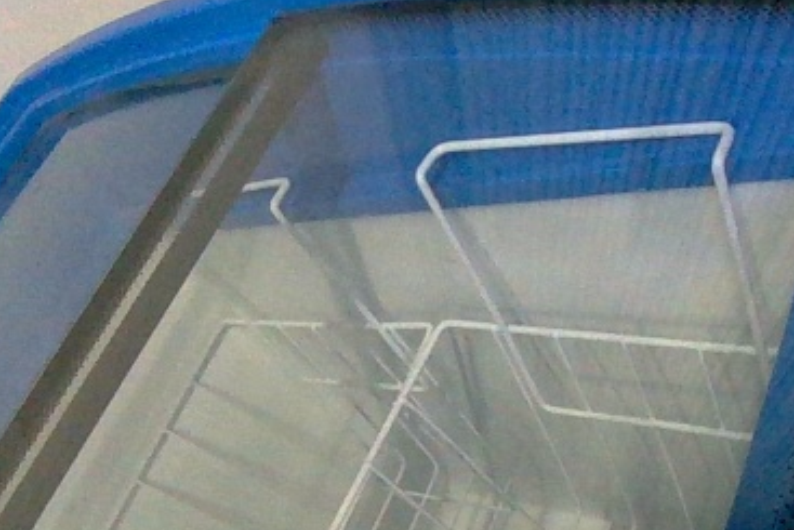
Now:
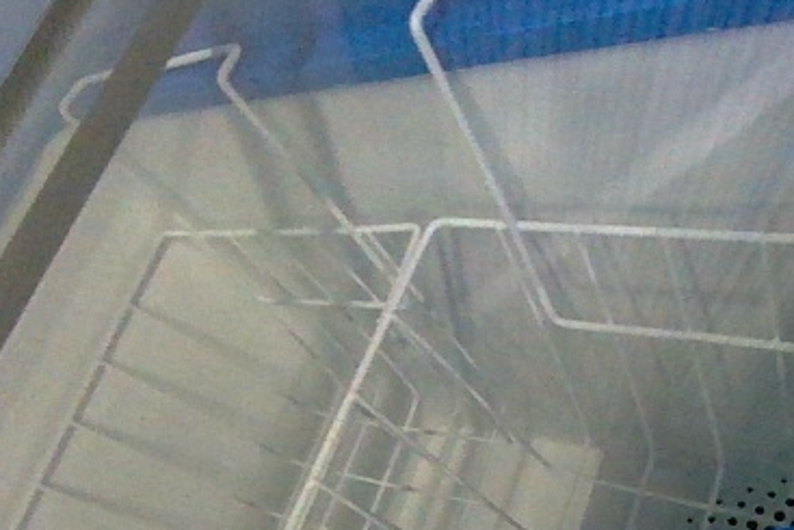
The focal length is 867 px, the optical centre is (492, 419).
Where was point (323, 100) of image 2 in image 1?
[355, 225]
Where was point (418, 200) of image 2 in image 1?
[431, 304]
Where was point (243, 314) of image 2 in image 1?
[288, 391]
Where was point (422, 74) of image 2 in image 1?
[429, 210]
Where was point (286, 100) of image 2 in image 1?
[325, 223]
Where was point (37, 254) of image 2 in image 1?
[127, 353]
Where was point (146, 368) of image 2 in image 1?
[202, 436]
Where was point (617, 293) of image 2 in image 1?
[594, 385]
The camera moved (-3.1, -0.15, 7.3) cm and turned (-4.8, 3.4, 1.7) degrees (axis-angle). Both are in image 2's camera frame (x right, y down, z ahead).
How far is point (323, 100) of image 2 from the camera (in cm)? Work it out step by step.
In image 1: (355, 225)
Lens distortion: small
With the camera's turn undone = (355, 225) rotated by (4.8, -3.4, -1.7) degrees = (291, 149)
Disparity in y = 149 − 100 = 49 px
Pixels from centre = 149 − 419 = -270 px
Depth = (focal length × move down − pixels from centre × move ahead) / disparity = (867 × (-0.15) − (-270) × 7.3) / 49 = (-130.05 − (-1971)) / 49 = 1840.95 / 49 = 37.6 cm
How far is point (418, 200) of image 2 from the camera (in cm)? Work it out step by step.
In image 1: (431, 304)
Lens distortion: small
With the camera's turn undone = (431, 304) rotated by (4.8, -3.4, -1.7) degrees = (373, 231)
Disparity in x = 373 − 418 = -45 px
Pixels from centre = 373 − 492 = -119 px
Depth = (focal length × move right − pixels from centre × move ahead) / disparity = (867 × (-3.1) − (-119) × 7.3) / (-45) = (-2687.7 − (-868.7)) / (-45) = -1819 / (-45) = 40.4 cm
